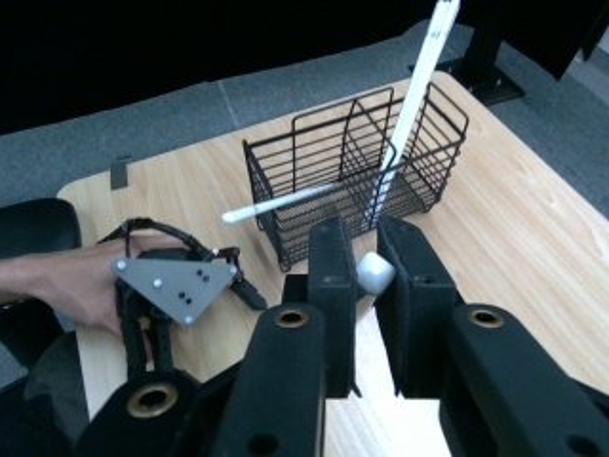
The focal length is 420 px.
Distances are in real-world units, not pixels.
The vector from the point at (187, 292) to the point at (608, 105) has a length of 72.0 inches.
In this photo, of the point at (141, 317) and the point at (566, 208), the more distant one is the point at (566, 208).
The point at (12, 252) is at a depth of 17.6 inches.
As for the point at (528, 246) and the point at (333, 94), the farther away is the point at (333, 94).
